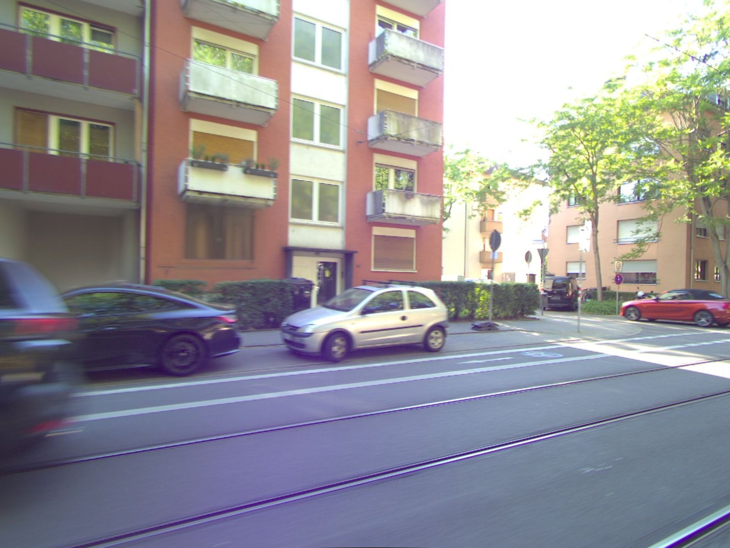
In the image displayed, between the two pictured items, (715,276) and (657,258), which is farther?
(657,258)

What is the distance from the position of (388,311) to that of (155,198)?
8453 mm

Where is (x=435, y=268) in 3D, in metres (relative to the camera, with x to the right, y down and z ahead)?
(2.96, -0.24, 18.91)

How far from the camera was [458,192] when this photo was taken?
37770 mm

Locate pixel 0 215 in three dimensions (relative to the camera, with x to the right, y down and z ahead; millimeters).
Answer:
(-9646, -1487, 12134)

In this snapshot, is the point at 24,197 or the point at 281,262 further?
the point at 281,262

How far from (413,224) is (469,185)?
88.5 ft

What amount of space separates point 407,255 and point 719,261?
22.2 metres

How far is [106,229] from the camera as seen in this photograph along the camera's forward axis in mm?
13424

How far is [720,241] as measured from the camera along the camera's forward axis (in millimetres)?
32117

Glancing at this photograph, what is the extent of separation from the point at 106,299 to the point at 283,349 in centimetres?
613

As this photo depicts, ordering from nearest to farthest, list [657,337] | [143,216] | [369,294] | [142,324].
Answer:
[142,324], [369,294], [657,337], [143,216]

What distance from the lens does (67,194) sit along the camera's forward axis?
12378mm

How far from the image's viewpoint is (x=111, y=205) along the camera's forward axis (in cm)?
1341

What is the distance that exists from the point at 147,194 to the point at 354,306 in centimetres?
816

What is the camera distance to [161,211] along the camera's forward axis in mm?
13637

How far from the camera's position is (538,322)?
1496 centimetres

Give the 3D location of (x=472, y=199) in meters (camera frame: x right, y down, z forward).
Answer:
(10.49, -6.91, 43.49)

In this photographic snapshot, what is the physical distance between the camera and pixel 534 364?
796 centimetres

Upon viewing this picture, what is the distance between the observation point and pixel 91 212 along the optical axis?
43.3 ft

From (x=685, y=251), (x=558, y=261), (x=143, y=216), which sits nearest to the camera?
(x=143, y=216)

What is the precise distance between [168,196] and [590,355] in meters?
12.2
